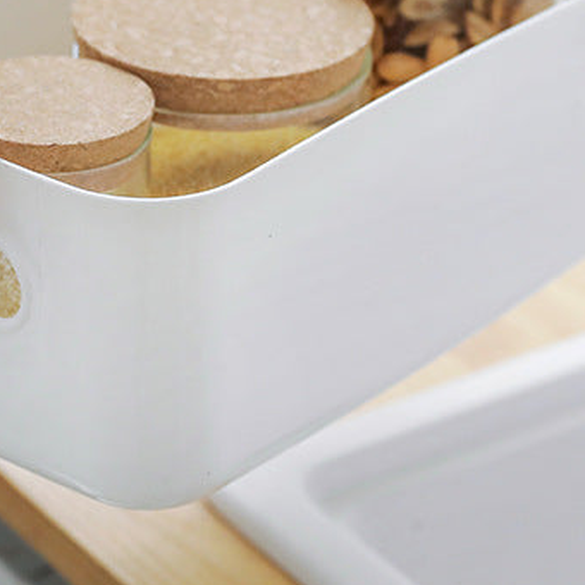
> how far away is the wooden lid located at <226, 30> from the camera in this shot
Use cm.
88.6
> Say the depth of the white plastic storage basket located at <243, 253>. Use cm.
80.5
